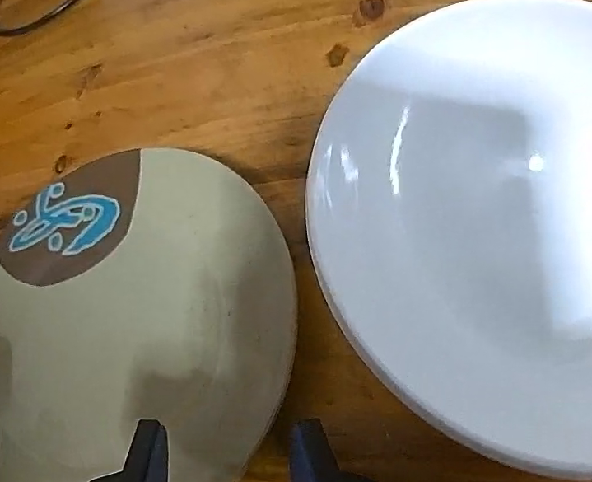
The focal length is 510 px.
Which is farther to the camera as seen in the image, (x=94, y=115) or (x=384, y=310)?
(x=94, y=115)

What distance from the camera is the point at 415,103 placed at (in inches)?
4.42

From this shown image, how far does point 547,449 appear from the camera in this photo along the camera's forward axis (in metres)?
0.070

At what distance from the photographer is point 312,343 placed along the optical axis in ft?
0.501

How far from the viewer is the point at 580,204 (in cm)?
11.9

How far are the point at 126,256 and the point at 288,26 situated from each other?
13.5cm

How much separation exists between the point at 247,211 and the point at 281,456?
0.251ft

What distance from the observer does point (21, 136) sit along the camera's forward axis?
0.858ft

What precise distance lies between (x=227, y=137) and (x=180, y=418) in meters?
0.116

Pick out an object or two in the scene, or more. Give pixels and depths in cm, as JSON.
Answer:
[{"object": "beige plate", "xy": [123, 338], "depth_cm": 16.3}, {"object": "white deep plate", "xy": [551, 239], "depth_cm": 12.2}]

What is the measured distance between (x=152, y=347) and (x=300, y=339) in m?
0.049

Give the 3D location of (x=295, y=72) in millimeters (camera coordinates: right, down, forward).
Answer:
(1, -73, 212)

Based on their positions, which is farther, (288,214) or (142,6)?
(142,6)

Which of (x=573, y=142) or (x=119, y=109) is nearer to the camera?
(x=573, y=142)

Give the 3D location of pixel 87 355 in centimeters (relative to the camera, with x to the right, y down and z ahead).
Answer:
(-7.3, 4.0, 16.4)

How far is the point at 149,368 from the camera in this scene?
6.07 inches

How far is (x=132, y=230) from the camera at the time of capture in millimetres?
181

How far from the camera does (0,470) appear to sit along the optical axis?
142 millimetres
